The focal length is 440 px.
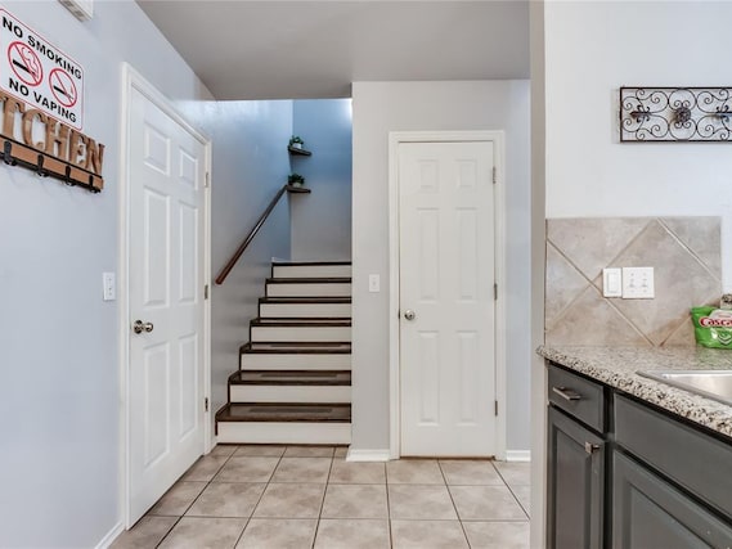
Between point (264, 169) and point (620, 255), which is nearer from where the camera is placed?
point (620, 255)

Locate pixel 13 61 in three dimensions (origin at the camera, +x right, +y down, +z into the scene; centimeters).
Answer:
(-105, -64, 130)

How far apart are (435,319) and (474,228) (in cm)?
63

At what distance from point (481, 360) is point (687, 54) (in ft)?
6.09

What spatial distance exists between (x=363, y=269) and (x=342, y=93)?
3.96ft

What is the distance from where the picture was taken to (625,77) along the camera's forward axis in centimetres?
157

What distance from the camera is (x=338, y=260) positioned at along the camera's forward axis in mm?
5550

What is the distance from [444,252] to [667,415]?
1940mm

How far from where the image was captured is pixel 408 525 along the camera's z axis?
205 centimetres

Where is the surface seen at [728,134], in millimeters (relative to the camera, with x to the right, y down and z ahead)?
(1244, -481, 1535)

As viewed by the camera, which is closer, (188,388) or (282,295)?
(188,388)

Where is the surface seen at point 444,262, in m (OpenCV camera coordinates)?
(0.50, -0.07, 2.81)

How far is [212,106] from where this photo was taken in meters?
2.97

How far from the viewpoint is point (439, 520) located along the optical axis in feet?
6.87

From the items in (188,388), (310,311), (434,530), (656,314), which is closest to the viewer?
(656,314)

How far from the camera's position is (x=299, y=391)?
3199 mm

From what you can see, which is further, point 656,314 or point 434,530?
point 434,530

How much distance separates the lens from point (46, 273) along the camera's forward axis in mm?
1451

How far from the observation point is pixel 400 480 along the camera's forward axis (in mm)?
2509

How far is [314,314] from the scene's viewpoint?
3989 mm

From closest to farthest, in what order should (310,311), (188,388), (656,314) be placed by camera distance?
1. (656,314)
2. (188,388)
3. (310,311)

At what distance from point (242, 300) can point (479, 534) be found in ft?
7.88

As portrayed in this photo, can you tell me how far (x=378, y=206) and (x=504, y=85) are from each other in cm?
111
